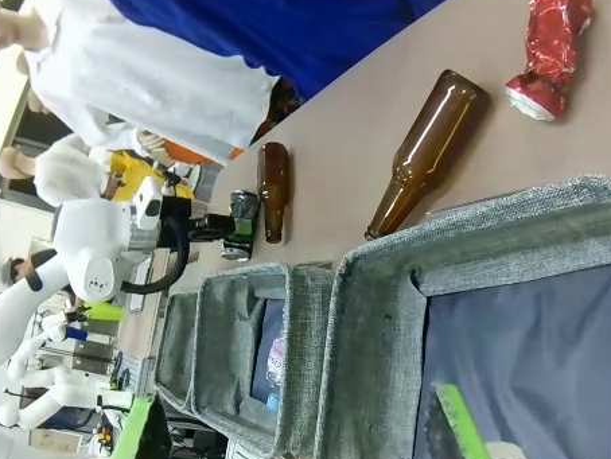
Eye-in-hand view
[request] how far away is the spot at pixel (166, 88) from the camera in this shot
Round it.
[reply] Approx. 47 inches.
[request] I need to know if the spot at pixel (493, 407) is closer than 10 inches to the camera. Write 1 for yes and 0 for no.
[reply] 0
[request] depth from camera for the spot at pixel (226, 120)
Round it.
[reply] Approx. 51 inches.
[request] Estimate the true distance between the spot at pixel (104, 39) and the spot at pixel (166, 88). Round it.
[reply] Approx. 8 inches.
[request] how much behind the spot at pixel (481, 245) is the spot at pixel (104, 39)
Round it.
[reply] Approx. 29 inches.
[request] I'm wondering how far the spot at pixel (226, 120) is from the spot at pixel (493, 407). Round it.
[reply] Approx. 44 inches.
